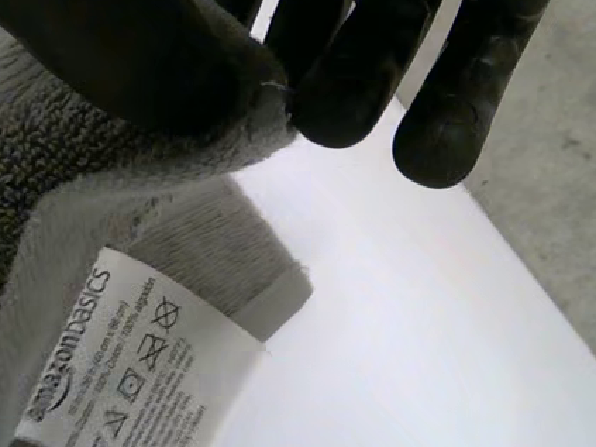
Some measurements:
**From the spot at pixel <543, 439>, how far is the spot at pixel <551, 61>? I need it in millimeters. Tell me briefly.**
Estimated: 329 millimetres.

**Check whether the distance from the camera to the spot at pixel <543, 439> is below 260 millimetres.**
Nope.

**I'd like the distance from the camera to the spot at pixel <560, 14>. I need it in millimeters. Answer in a sentence.**
The depth is 506 millimetres.

